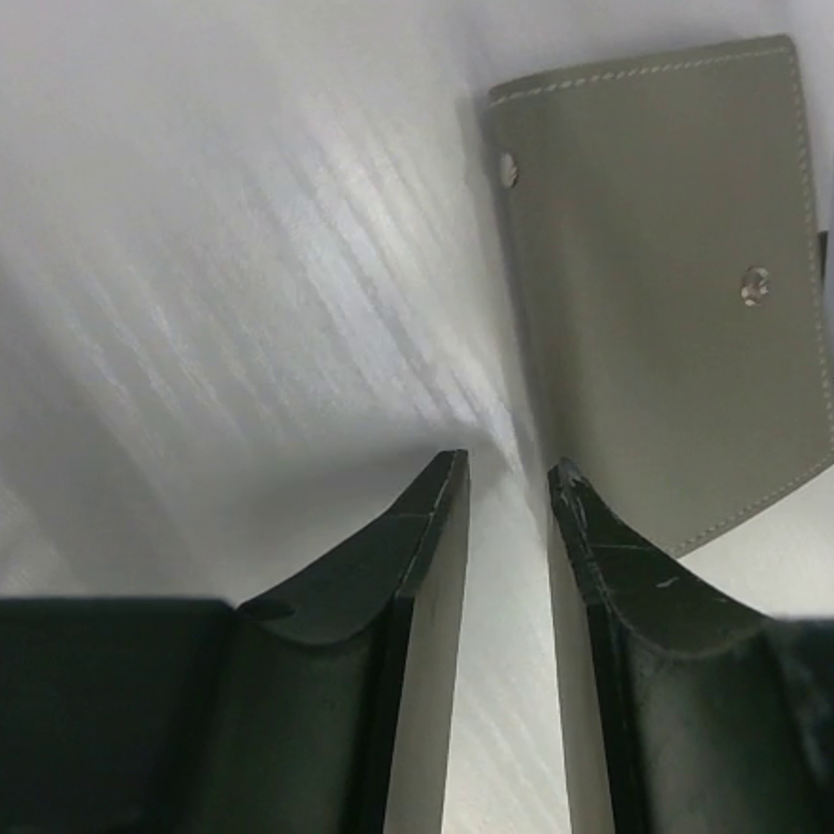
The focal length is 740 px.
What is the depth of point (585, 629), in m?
0.068
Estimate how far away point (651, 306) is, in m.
0.154
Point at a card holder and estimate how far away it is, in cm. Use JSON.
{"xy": [659, 172], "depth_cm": 14.9}
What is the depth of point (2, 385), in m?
0.116
